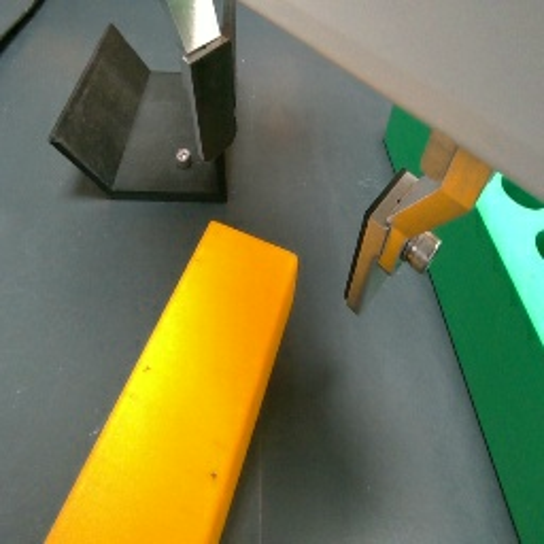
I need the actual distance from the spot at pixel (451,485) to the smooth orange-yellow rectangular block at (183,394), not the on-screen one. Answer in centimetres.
12
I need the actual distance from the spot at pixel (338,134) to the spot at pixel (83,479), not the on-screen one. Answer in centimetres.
24
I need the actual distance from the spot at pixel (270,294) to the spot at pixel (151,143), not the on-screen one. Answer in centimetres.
15
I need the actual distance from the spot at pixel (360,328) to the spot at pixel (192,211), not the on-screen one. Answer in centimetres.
12
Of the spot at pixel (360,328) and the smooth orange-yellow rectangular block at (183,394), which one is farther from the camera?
spot at pixel (360,328)
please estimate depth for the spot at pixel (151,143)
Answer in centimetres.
24
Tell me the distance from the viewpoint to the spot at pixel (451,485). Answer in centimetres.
15
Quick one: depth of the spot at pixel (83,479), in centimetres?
11
